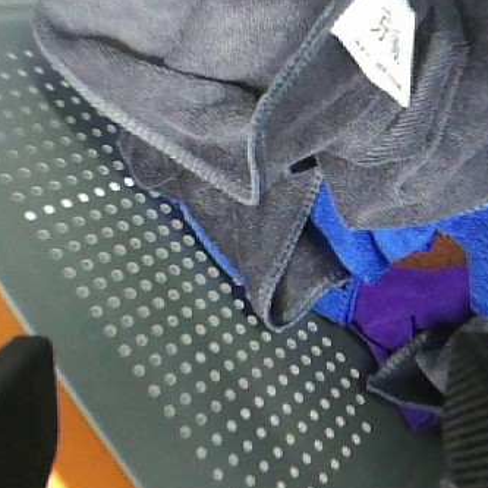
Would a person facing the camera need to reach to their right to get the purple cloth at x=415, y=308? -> no
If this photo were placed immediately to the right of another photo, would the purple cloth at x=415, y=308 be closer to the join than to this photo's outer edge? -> no
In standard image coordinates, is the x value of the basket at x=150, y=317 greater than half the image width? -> no
